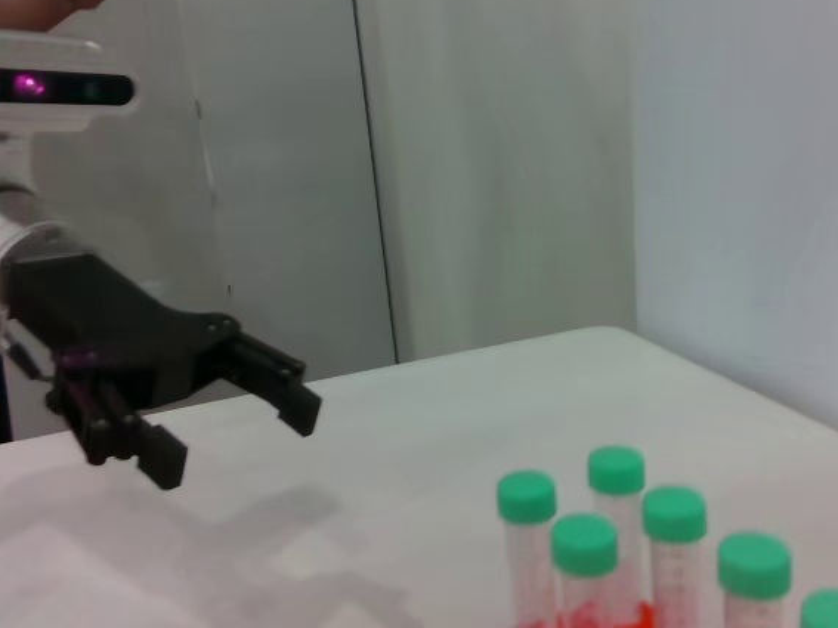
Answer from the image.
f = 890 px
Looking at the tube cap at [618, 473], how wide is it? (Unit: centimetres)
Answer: Around 1.9 centimetres.
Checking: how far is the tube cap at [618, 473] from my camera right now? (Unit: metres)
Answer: Around 0.317 metres.
